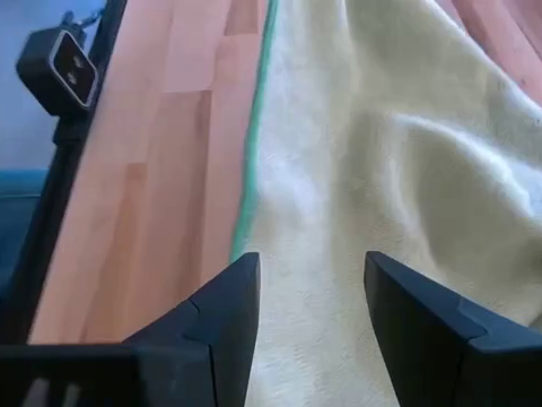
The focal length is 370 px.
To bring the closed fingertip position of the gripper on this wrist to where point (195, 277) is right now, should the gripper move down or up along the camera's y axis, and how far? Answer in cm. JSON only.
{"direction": "down", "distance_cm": 2.4}

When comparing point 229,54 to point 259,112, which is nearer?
point 259,112

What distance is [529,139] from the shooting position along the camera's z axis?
9.72 inches

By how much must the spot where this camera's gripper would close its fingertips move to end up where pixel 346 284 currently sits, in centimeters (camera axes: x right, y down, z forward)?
(2.9, 2.7, 9.6)

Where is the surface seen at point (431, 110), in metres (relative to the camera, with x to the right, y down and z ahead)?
(0.120, -0.069, 0.268)

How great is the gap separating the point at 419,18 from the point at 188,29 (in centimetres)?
21.2

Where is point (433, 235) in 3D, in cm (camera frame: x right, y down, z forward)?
(9.7, 1.9, 21.6)

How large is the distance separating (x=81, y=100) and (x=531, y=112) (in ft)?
1.089

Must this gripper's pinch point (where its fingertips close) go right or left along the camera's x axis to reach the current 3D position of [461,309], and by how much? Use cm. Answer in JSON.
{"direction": "right", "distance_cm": 2.2}

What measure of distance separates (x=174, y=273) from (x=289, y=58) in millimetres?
202

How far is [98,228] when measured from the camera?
237 mm

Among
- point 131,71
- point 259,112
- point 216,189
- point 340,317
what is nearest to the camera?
point 340,317

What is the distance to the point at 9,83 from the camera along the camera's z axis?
1430mm

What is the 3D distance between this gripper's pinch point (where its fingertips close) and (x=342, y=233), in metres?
0.117

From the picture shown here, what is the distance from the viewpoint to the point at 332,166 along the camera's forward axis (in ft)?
0.813

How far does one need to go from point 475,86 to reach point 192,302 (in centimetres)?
29.0

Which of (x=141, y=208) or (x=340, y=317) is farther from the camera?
(x=141, y=208)

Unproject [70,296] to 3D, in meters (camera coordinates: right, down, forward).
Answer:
(-0.116, 0.054, 0.214)

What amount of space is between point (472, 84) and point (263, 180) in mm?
182

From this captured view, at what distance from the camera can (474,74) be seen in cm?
28.4

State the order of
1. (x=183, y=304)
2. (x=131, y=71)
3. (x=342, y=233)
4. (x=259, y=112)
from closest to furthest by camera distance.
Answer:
(x=183, y=304)
(x=342, y=233)
(x=259, y=112)
(x=131, y=71)

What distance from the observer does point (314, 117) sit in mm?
273

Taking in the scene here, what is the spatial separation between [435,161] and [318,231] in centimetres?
9.6

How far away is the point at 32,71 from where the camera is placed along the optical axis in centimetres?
25.1

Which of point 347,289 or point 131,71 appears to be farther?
point 131,71

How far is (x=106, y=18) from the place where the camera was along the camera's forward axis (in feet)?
1.181

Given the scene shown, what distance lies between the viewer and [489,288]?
0.645ft
